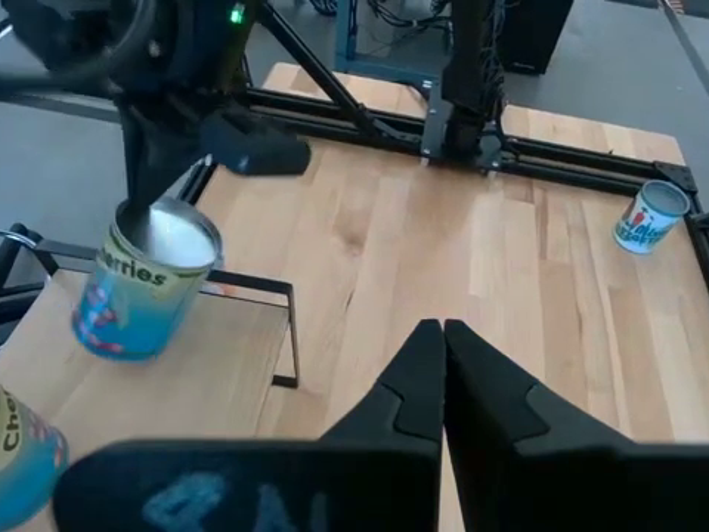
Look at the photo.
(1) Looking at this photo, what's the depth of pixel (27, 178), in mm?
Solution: 1722
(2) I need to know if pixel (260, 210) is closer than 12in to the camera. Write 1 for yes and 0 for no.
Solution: 0
